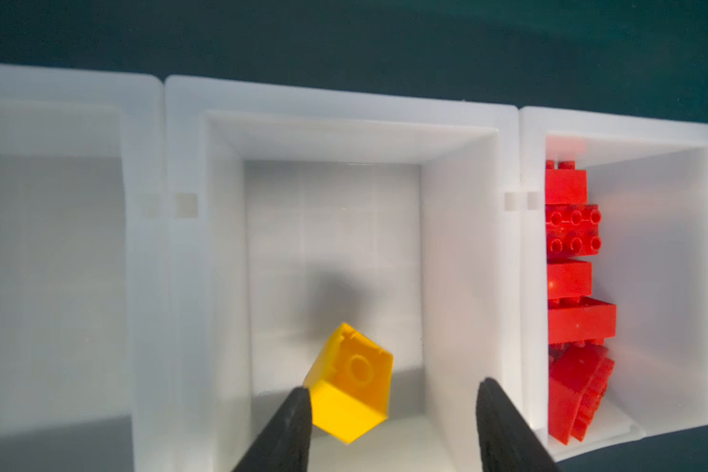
If you stuck a marker halfway between the red bricks and the yellow cube located at x=352, y=384, which side of the marker would the red bricks be on, right or left?
A. right
B. left
Answer: A.
In the camera view, does sliding the red bricks toward the yellow cube located at x=352, y=384 mean moving it right or left?
A. left
B. right
Answer: A.
Moving at the same steady speed straight from the camera, which could the gripper reach first, the red bricks or the yellow cube located at x=352, y=384?
A. the red bricks
B. the yellow cube
Answer: B.
Sorting items by how far they are from the camera, closest first, does the red bricks come after the yellow cube located at x=352, y=384?
A. yes
B. no
Answer: A.
Would a line sliding down from the top of the photo reach the red bricks before the yellow cube located at x=352, y=384?
A. no
B. yes
Answer: B.
